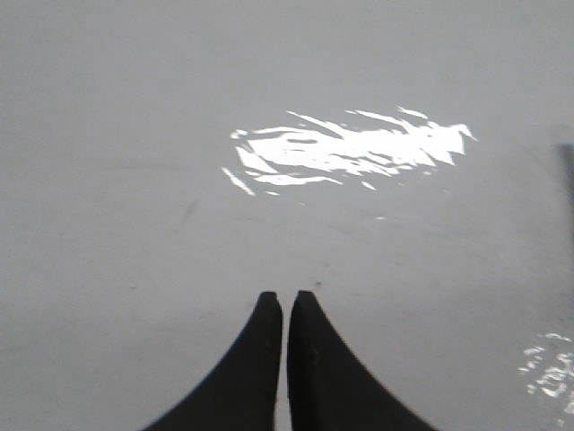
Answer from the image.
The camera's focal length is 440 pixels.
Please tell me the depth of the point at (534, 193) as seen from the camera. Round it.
From the lens, the point at (534, 193) is about 23 cm away.
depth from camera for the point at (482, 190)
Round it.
The point at (482, 190) has a depth from the camera of 22 cm.
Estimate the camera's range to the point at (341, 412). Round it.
The camera's distance to the point at (341, 412) comes out to 7 cm.
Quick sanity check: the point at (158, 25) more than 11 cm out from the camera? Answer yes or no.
Yes.
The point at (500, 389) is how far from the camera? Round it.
Looking through the camera, the point at (500, 389) is about 19 cm away.
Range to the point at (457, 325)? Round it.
Along the camera's viewing axis, the point at (457, 325) is 20 cm out.
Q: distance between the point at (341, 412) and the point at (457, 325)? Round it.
The point at (341, 412) and the point at (457, 325) sit about 15 cm from each other.
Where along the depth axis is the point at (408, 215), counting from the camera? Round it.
The z-distance from the camera to the point at (408, 215) is 21 cm.
